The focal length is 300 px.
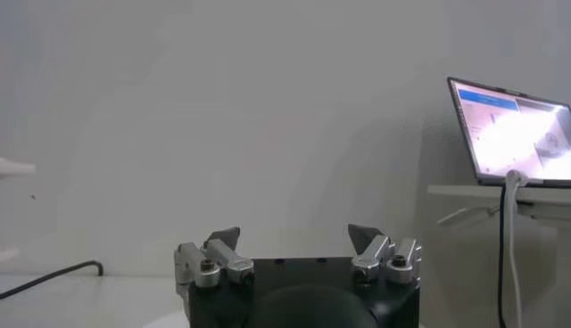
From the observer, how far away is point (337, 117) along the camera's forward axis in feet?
2.073

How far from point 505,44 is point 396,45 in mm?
326

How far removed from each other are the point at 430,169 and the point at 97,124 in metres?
0.699

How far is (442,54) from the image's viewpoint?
0.704 m

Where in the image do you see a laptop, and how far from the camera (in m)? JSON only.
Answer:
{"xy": [512, 143], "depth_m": 0.619}

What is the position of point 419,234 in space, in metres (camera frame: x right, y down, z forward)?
(0.303, 0.150, 0.670)

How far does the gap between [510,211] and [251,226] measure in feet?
1.403

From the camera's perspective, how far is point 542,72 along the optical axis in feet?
2.566

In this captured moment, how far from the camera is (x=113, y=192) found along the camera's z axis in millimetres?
526

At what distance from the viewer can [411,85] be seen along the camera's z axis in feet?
2.233

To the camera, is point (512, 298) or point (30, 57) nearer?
point (512, 298)

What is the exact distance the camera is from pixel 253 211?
58.4 centimetres

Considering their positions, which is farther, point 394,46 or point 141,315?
point 394,46

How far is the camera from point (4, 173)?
18.8cm

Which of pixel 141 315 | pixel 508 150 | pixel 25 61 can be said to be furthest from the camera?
pixel 508 150

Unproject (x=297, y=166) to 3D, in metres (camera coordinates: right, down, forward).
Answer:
(0.021, -0.007, 0.608)

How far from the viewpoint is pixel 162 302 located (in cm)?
43.5

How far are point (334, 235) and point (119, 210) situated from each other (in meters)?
0.419
